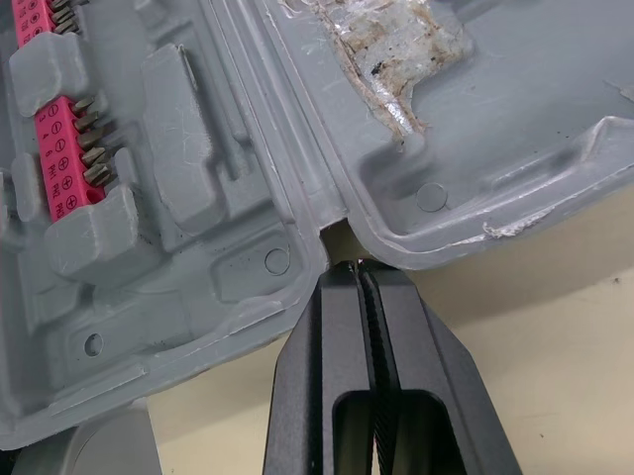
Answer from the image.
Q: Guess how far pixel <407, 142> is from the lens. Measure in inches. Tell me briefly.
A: The depth of pixel <407, 142> is 4 in.
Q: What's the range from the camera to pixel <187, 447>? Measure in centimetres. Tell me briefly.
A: The distance between the lens and pixel <187, 447> is 12 cm.
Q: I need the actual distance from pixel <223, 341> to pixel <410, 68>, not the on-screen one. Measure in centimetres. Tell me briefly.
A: As the crow flies, pixel <223, 341> to pixel <410, 68> is 9 cm.
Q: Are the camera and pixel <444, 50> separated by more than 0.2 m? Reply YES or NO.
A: NO
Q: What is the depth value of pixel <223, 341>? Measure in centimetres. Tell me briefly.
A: Measured from the camera, pixel <223, 341> is 10 cm away.
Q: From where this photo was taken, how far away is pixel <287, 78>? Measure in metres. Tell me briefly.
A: From the lens, pixel <287, 78> is about 0.11 m away.
